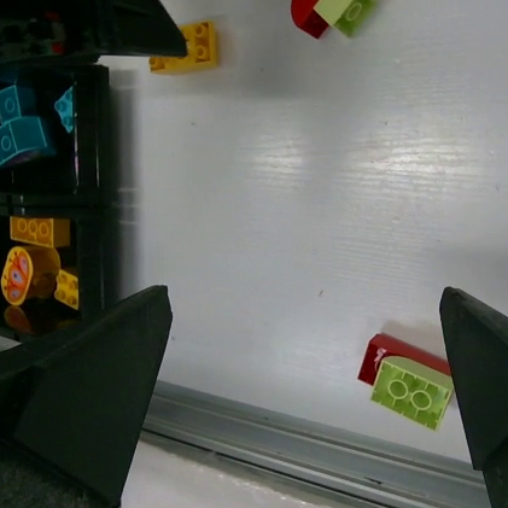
If a grasp were aimed at the exact centre of this view, on which side of the cyan lego seen at (x=19, y=139) would the gripper close, left or right?

right

If the arm adds an item to the right end of the row formed by the cyan lego seen at (x=19, y=139) and the red lego seen at (x=381, y=346), which one does it go next to, the red lego seen at (x=381, y=346) or the cyan lego seen at (x=19, y=139)?

the red lego

In a NumPy image array indexed as img[row, col] with row 0 at the top, is the row index of the cyan lego seen at (x=19, y=139) larger than that of the red lego seen at (x=381, y=346)?

no

